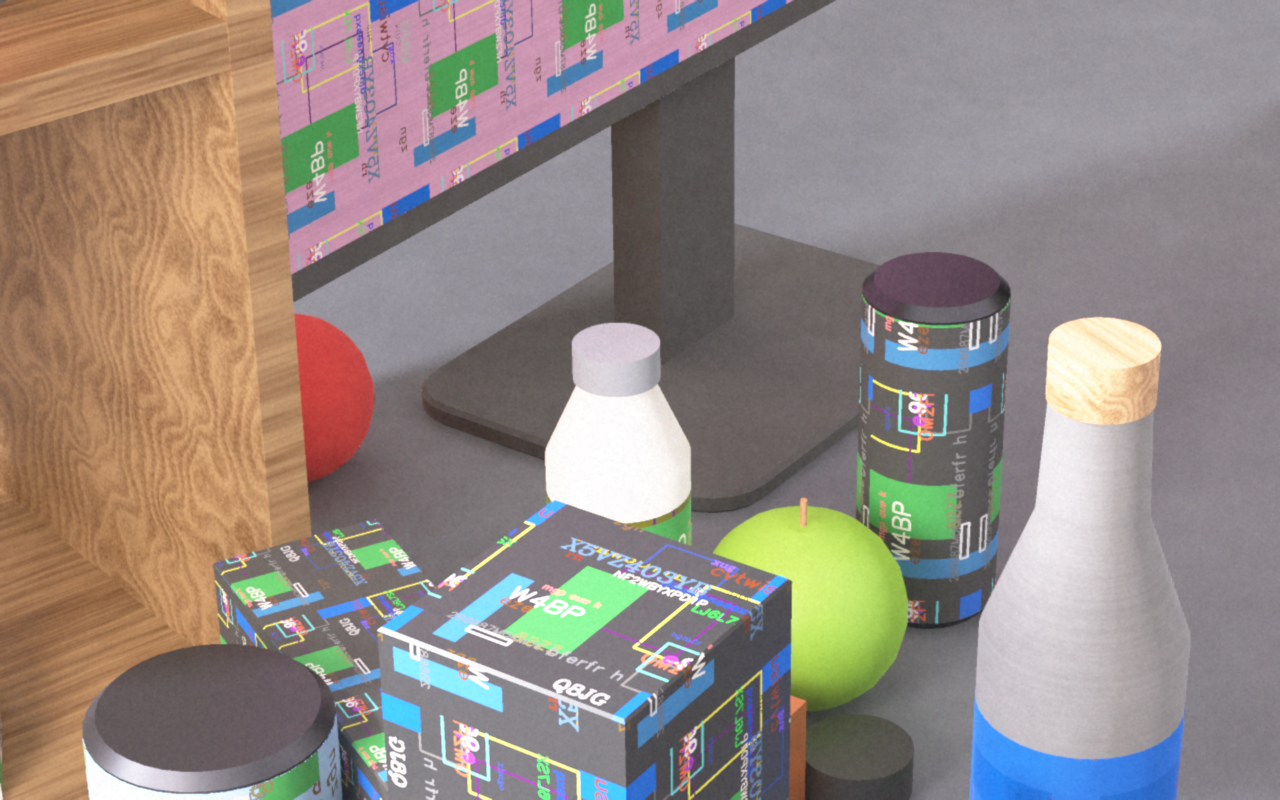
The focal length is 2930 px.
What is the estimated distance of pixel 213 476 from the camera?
999mm

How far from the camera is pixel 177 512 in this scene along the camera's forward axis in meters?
1.03

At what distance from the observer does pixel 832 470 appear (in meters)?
1.19

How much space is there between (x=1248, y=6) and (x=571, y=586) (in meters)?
1.02

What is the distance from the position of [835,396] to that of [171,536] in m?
0.32

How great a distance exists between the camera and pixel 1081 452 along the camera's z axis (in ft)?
2.60

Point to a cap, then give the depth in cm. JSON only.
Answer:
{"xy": [858, 759], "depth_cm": 98.8}

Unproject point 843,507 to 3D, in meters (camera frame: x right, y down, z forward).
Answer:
(0.081, 0.043, 1.168)

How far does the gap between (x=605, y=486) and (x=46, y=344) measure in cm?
22.9

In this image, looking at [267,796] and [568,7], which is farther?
[568,7]

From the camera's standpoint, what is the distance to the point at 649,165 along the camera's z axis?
1.21 m

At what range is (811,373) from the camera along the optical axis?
1.25 metres

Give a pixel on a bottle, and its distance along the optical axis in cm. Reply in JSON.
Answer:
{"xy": [1086, 597], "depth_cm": 80.5}

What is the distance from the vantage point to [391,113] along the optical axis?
1.04 meters

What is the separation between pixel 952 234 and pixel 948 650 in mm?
357

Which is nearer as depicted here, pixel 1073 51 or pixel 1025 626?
pixel 1025 626

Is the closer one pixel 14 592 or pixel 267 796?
pixel 267 796

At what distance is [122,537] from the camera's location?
3.535 feet

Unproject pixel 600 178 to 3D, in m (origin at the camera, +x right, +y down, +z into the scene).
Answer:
(-0.020, -0.110, 1.450)
